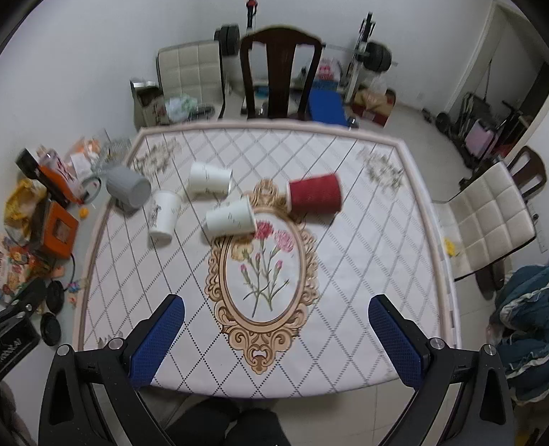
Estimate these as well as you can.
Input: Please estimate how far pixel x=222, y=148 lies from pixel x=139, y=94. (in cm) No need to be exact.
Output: 74
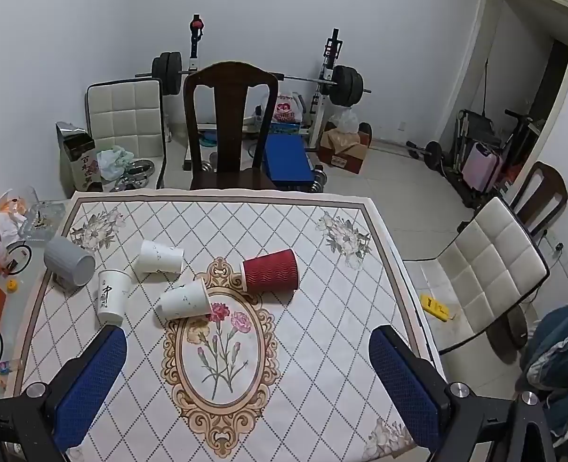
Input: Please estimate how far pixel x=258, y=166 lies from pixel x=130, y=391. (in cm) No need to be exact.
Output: 124
